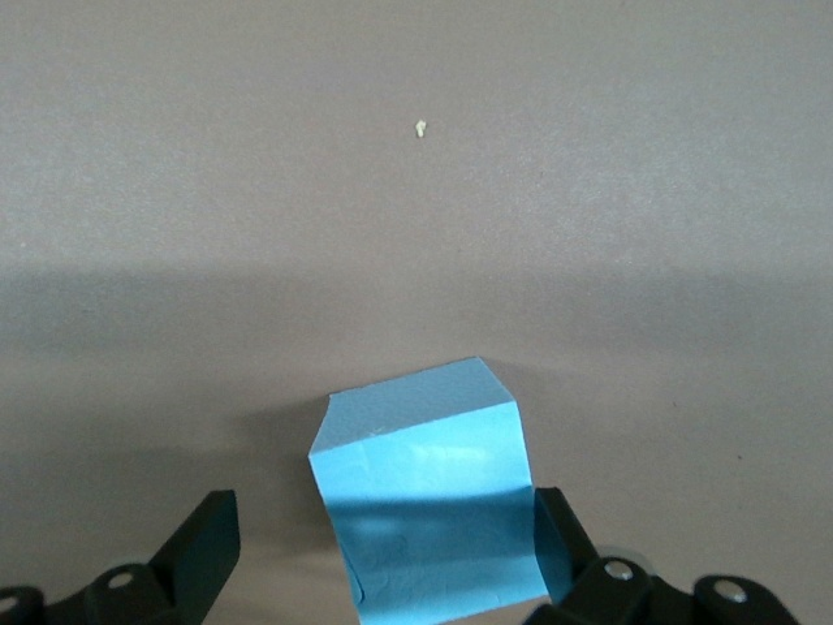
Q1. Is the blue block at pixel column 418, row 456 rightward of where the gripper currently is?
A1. yes

